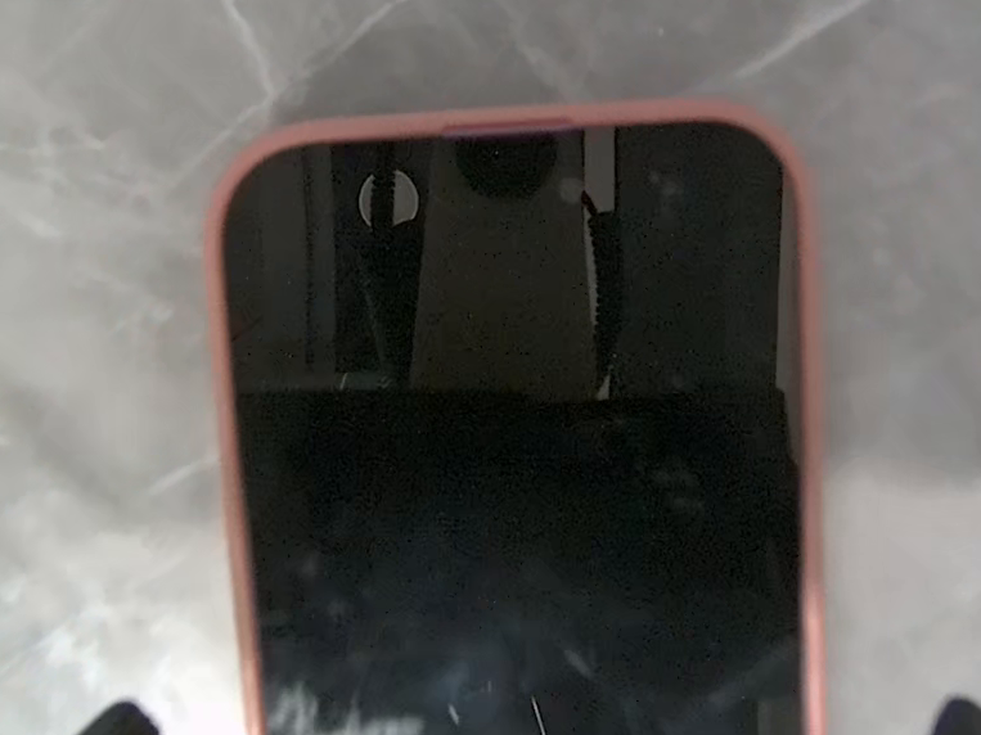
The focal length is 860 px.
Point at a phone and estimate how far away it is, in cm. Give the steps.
Location: (513, 508)
Edge pixels: (254, 599), (802, 582)
Size in the image = sqrt((802 - 254)**2 + (599 - 582)**2) = 548 px
Real size ~ 7.6 cm
Distance = focal length * real size / size in the image = 860 * 7.6 / 548 = 11.9 cm
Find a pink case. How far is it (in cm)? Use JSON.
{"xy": [228, 431], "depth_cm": 11.6}
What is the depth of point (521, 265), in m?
0.12
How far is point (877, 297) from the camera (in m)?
0.12
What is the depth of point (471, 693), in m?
0.12
